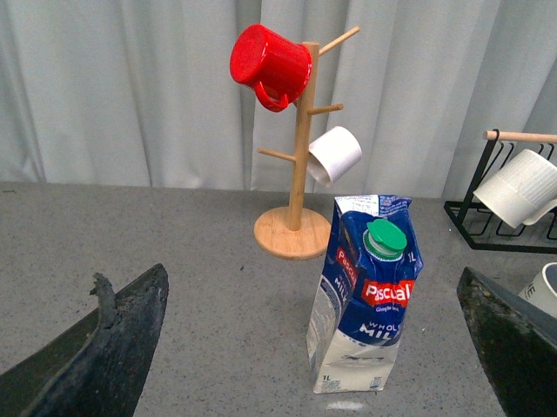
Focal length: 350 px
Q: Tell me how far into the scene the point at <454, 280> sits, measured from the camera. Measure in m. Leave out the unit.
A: 0.515
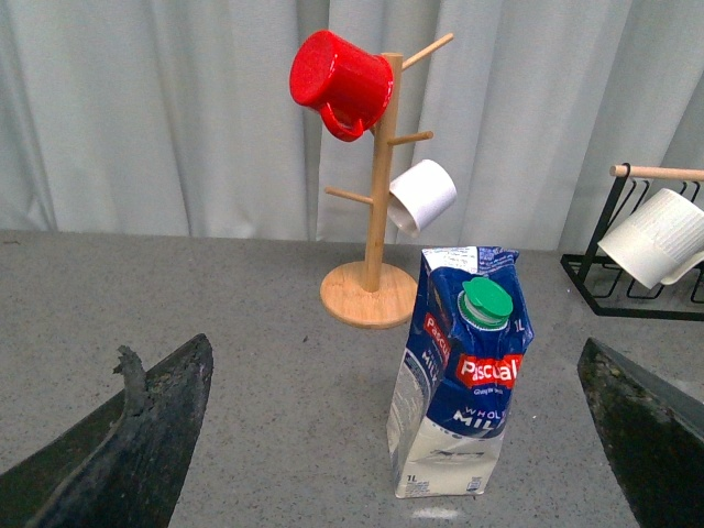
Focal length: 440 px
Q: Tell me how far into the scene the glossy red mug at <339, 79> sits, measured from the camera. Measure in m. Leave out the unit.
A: 0.369
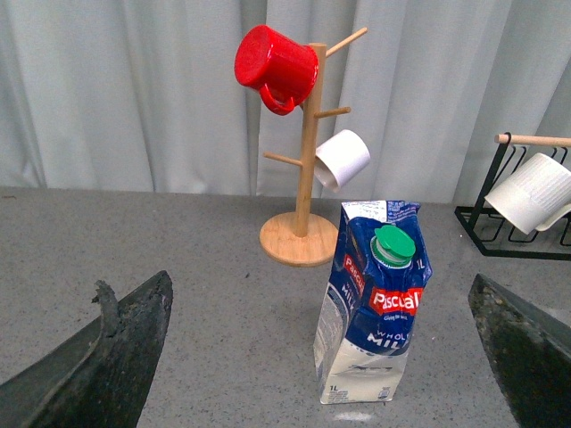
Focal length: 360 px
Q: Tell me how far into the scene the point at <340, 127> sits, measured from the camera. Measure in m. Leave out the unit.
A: 0.605
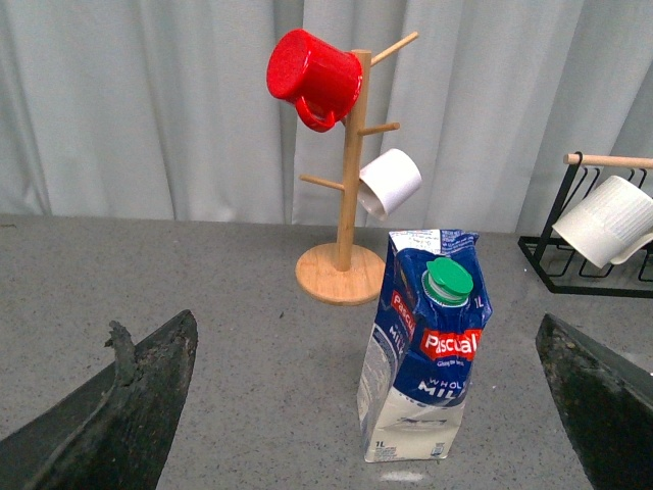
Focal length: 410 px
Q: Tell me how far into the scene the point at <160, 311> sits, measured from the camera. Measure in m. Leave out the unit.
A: 0.500
